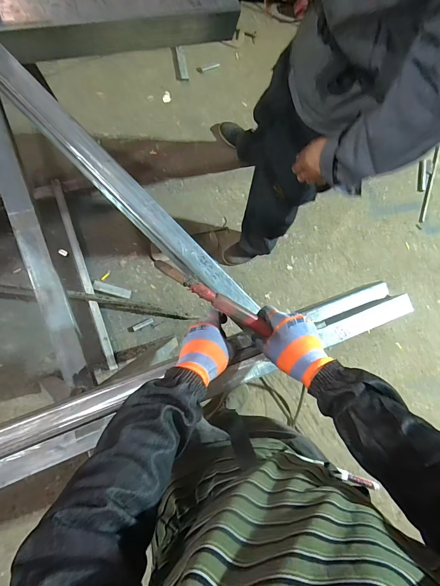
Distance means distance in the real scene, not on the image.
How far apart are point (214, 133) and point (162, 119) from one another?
0.239 metres

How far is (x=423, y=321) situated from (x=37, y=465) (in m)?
1.725

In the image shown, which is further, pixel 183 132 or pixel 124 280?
pixel 183 132

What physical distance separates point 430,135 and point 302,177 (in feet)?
0.935

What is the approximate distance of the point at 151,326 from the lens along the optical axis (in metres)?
1.295

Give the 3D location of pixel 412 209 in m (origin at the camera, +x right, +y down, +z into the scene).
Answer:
(1.007, -0.435, 1.654)

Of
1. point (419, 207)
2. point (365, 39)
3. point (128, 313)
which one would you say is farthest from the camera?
point (419, 207)

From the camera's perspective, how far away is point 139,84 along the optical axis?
1.387 m

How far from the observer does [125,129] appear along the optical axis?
1361 mm

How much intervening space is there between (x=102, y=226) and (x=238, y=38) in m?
1.177

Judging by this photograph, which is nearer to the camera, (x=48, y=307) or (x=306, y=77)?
(x=48, y=307)

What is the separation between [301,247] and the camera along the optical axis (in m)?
1.506

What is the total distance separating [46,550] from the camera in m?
0.274

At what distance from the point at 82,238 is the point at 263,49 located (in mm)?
1289

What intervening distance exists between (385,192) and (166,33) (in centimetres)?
136.8

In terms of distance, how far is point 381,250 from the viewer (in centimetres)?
161.1

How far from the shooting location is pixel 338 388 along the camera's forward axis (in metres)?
0.419

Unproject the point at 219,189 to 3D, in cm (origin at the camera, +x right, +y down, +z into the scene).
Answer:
(-0.1, -47.7, 145.2)

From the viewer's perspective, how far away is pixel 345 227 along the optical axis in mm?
1572

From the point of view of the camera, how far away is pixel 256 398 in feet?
4.414

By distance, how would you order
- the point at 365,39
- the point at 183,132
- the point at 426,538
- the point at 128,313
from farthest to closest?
the point at 183,132 → the point at 128,313 → the point at 365,39 → the point at 426,538

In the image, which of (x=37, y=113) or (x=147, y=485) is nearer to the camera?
(x=147, y=485)

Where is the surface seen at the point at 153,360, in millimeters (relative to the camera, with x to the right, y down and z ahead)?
(-191, 195, 915)
